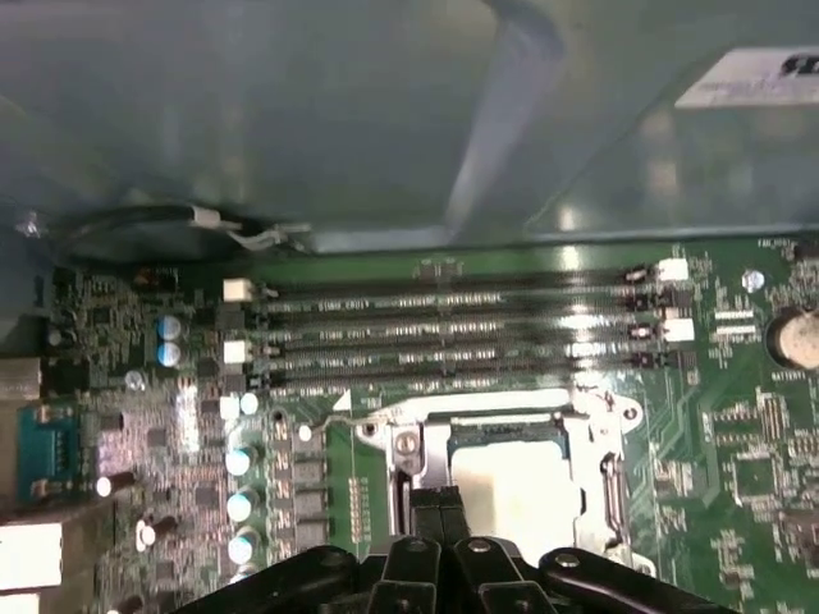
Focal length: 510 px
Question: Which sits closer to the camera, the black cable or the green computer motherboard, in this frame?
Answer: the black cable

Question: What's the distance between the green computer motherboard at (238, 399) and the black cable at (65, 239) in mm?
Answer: 73 mm

